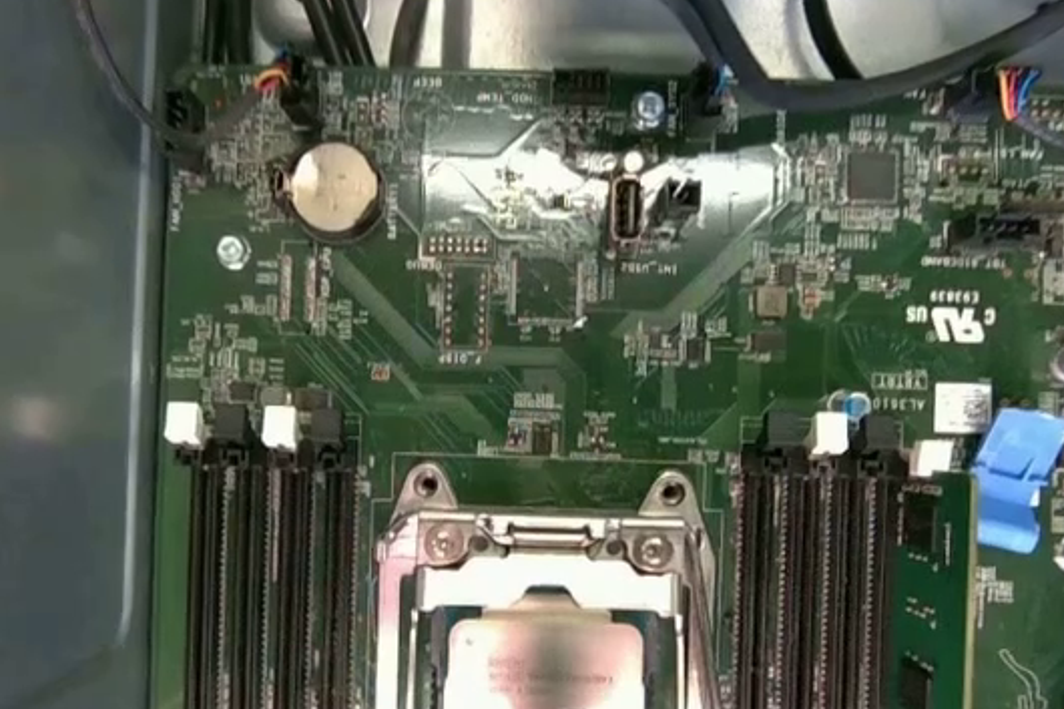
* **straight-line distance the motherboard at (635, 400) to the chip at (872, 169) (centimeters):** 7.6
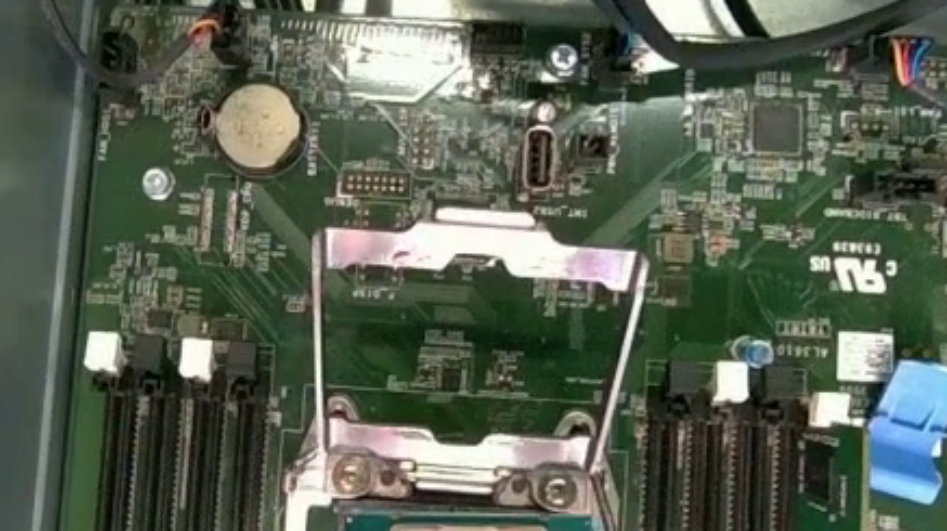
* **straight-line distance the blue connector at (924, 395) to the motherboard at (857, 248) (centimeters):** 3.6
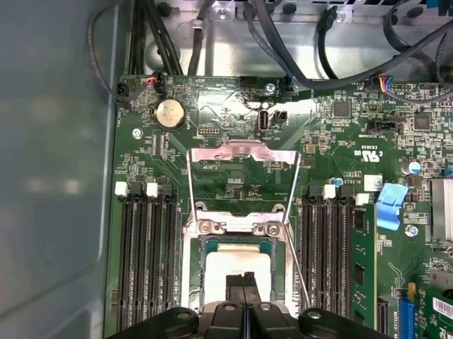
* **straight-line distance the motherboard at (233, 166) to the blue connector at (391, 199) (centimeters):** 11.0
